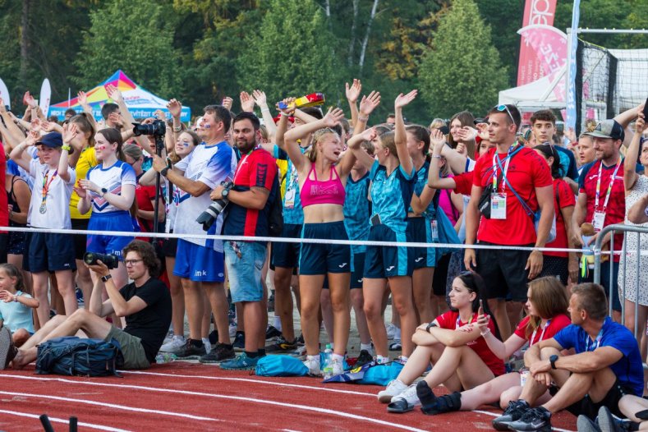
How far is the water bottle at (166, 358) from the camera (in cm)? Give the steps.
Edges: (155, 358), (175, 358)
Actual span parallel to the image plane ≈ 17.2 cm
Span in pixels = 175 − 155 = 20 px
Focal length ≈ 2300 px
Distance = focal length × actual span ÷ span in pixels = 2300 × 17.2 ÷ 20 = 1978.0 cm
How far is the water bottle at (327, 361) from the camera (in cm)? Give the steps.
Edges: (328, 343), (326, 379)
Actual span parallel to the image plane ≈ 27.9 cm
Span in pixels = √((328 − 326)² + (379 − 343)²) = 36 px
Distance = focal length × actual span ÷ span in pixels = 2300 × 27.9 ÷ 36 = 1782.5 cm
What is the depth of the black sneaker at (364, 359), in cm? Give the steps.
Edges: (356, 358), (373, 358)
Actual span parallel to the image plane ≈ 14.0 cm
Span in pixels = 373 − 356 = 17 px
Distance = focal length × actual span ÷ span in pixels = 2300 × 14.0 ÷ 17 = 1894.1 cm
